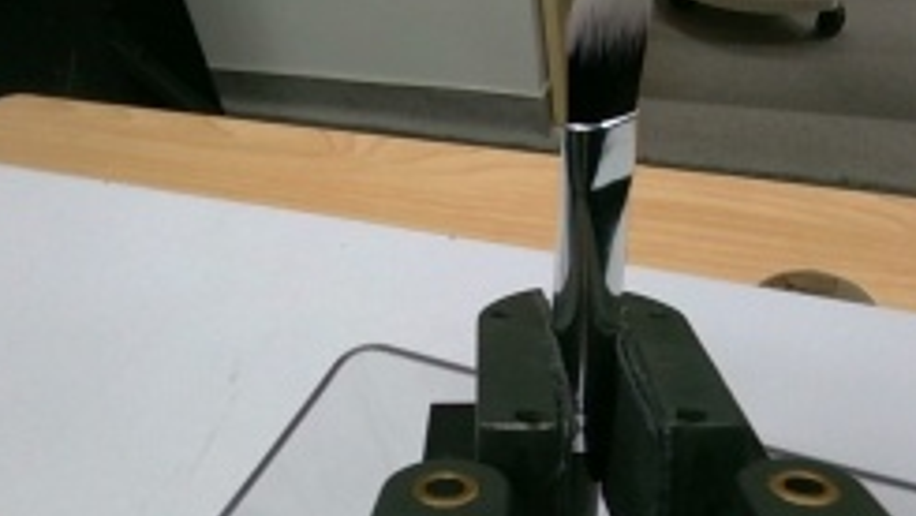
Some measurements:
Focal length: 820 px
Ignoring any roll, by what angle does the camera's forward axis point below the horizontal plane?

around 39 deg

